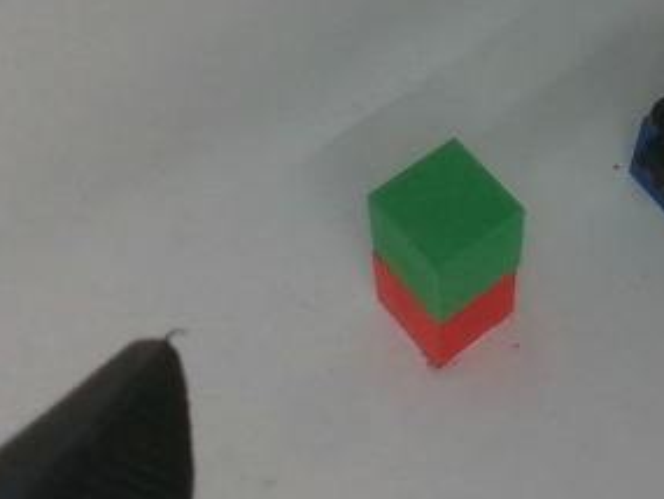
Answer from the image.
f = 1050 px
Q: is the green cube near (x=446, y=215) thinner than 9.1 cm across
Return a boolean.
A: true
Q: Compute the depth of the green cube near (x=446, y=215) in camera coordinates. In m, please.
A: about 0.457 m
